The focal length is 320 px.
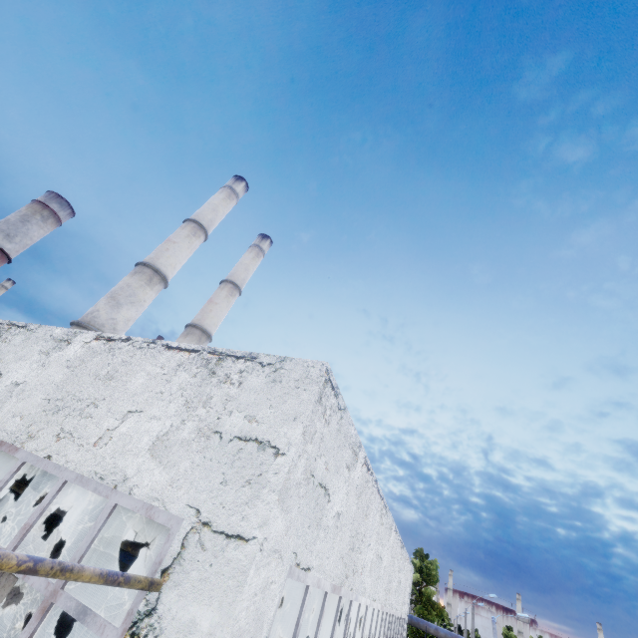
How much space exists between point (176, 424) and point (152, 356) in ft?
6.85

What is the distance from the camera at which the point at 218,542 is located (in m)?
4.03

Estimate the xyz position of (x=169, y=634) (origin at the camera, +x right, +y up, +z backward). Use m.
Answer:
(-1.65, -3.49, -3.53)

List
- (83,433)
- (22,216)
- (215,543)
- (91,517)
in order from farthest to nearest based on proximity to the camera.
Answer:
(22,216), (91,517), (83,433), (215,543)

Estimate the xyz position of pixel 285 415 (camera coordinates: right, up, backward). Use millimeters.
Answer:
(-526, -1516, -5027)

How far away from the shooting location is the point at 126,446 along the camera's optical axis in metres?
5.44

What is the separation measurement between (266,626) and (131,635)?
161cm

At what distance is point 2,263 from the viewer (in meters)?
52.7

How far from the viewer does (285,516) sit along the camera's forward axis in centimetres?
445

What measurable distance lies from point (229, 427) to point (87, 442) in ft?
9.25

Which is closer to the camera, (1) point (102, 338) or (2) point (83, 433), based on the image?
(2) point (83, 433)

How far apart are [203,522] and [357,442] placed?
4.11 meters

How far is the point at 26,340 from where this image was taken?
8766mm

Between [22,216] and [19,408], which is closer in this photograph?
[19,408]

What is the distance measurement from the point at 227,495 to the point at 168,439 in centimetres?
159

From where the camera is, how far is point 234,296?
32.4 metres

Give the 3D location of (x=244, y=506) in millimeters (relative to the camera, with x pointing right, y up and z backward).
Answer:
(-989, -2501, -4246)

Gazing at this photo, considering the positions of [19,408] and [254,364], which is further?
[19,408]

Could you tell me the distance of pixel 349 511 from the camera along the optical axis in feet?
24.0

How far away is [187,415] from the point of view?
18.2ft

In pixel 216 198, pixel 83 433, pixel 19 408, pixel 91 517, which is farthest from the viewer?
pixel 216 198

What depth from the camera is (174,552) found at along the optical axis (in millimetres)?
4086

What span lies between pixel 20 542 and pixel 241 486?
363 cm
